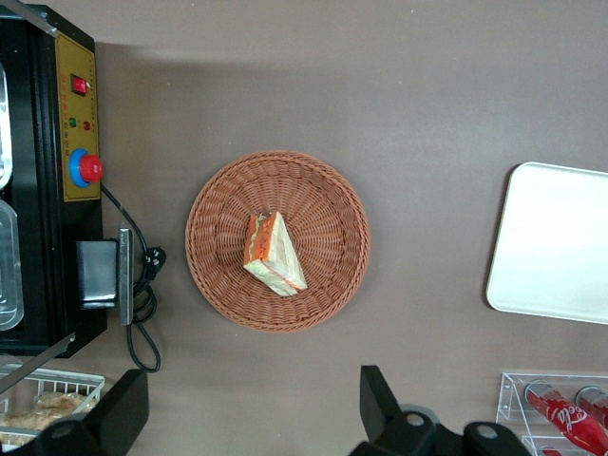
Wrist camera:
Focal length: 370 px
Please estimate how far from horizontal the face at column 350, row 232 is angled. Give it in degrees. 50°
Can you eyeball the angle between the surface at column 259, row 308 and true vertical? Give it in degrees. 51°
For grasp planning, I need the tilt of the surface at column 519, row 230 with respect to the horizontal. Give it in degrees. 0°
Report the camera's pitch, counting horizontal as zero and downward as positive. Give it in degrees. 83°
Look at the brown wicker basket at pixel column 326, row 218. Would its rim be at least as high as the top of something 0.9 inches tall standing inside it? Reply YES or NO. YES
